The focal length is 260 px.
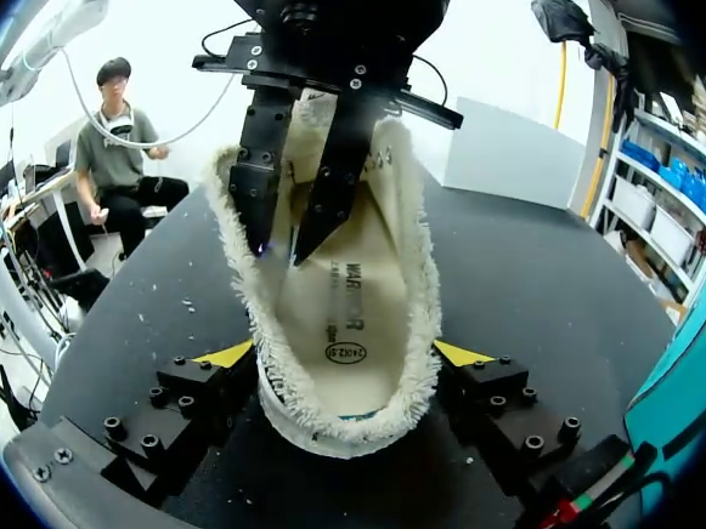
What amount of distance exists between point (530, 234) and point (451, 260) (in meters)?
0.150

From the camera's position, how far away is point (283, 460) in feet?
0.267

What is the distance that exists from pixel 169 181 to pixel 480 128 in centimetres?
140.0

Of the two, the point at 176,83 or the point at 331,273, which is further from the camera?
the point at 176,83

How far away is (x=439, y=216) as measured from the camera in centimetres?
27.1

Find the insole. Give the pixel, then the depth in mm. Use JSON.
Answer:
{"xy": [350, 320], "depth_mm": 122}

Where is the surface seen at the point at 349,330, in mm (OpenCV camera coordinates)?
(-2, 31, 117)

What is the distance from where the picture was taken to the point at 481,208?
305mm

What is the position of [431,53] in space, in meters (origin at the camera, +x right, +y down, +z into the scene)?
(0.493, -1.263, 1.107)

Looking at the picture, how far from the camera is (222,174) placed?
0.364 feet

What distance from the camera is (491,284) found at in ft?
0.597

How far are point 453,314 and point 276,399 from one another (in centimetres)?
12.2

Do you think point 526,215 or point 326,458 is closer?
point 326,458

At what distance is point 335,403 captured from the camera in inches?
3.42

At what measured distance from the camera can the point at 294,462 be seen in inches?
3.19

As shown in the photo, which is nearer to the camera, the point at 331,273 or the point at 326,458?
the point at 326,458

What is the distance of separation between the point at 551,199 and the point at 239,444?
1.754 ft

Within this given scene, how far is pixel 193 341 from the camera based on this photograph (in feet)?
0.399
